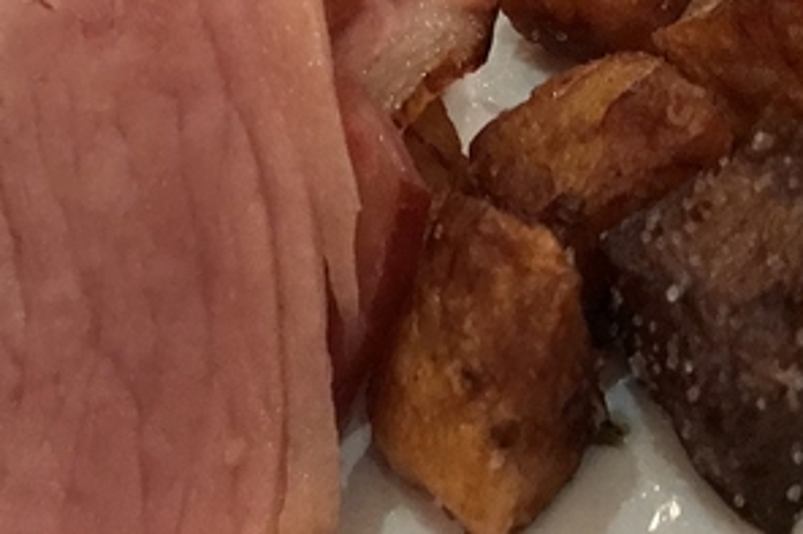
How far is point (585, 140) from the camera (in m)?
0.284
